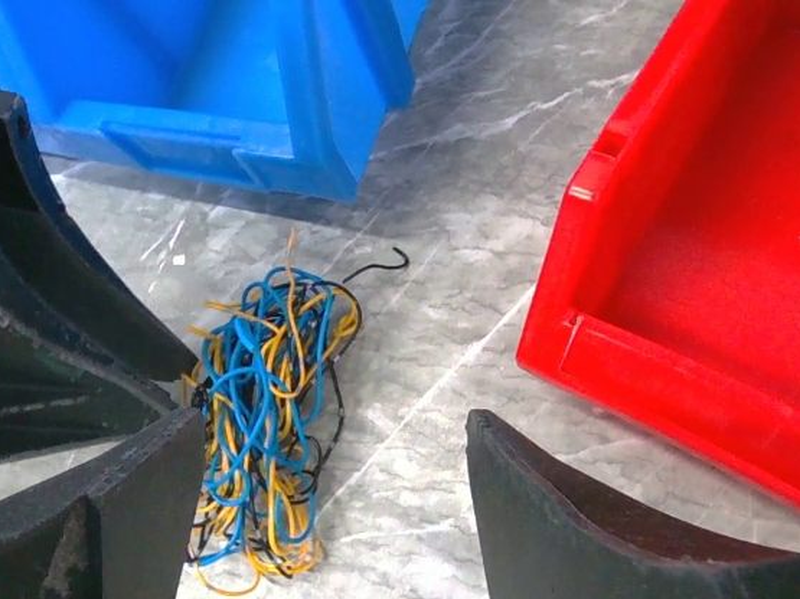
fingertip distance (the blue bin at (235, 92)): 23 cm
